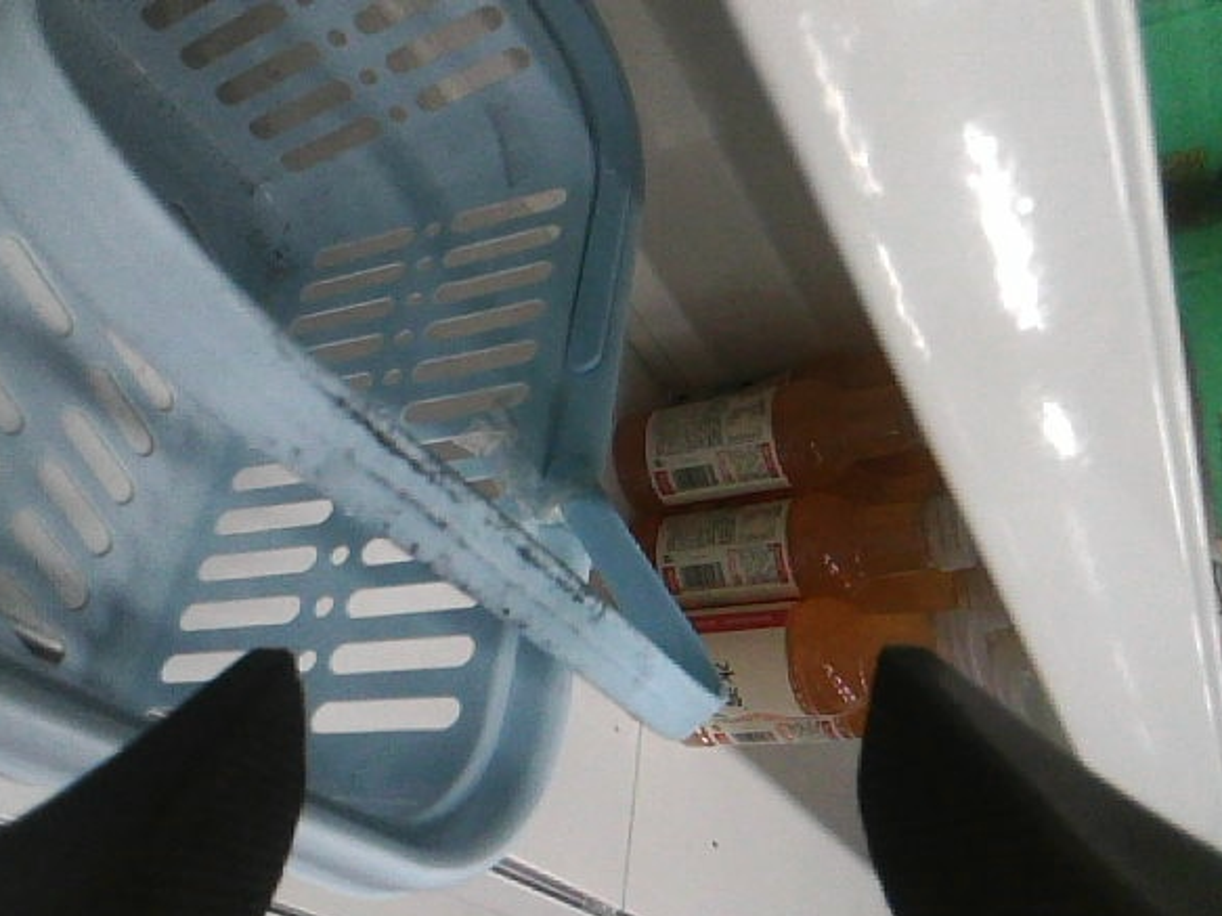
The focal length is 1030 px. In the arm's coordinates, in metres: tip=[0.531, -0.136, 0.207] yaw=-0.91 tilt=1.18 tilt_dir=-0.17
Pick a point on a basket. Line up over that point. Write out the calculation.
Basket: pixel (290, 260)
Spot straight below the gripper: (61, 732)
Offset right in the image ≈ 0.162 m
Offset up in the image ≈ 0.188 m
Image right, in the arm's axes = (cos(yaw), sin(yaw)) = (cos(-0.91), sin(-0.91)) = (0.614, -0.790)
Image up, in the arm's axes = (-sin(yaw), cos(yaw)) = (0.790, 0.614)
Move = offset right · image right + offset up · image up = 0.162 · (0.614, -0.790) + 0.188 · (0.790, 0.614) = (0.248, -0.013) m
Goal = tip + move = (0.531, -0.136) + (0.248, -0.013) = (0.779, -0.149) m
Length of the move = √(0.248² + (-0.013)²) = 0.248 m
Lined up before the move (within 0.02 m)? 0.248 ≥ 0.02, so no
